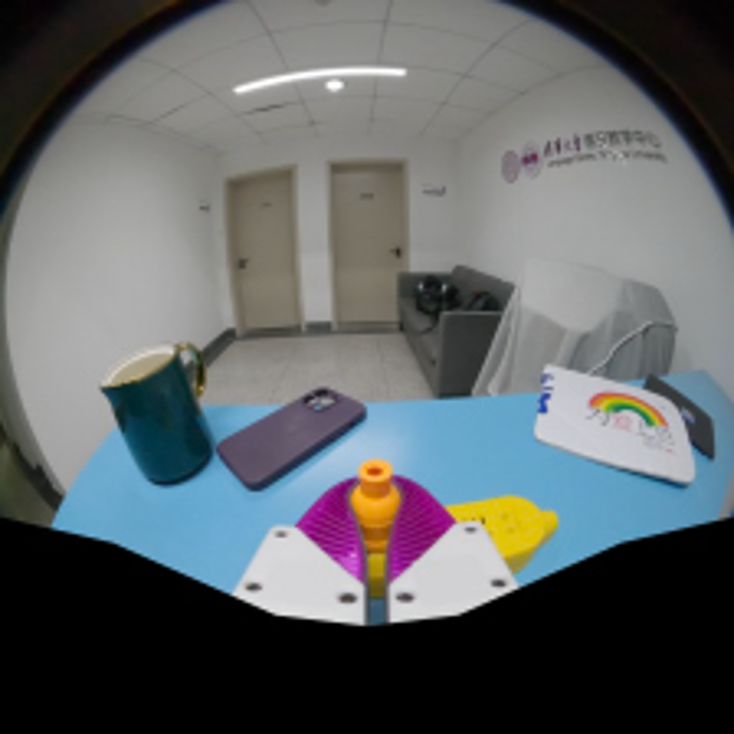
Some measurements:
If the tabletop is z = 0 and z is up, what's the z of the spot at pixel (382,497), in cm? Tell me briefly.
Its height is 8.8 cm.
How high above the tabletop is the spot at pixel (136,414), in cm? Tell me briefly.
Its height is 8.6 cm.
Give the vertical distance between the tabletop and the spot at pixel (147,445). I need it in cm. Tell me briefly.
Its height is 5.4 cm.
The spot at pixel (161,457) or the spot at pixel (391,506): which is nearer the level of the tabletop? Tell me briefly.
It's the spot at pixel (161,457).
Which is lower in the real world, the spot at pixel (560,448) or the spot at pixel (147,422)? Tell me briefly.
It's the spot at pixel (560,448).
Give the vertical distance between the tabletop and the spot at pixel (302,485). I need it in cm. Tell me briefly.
Its height is 0.0 cm.
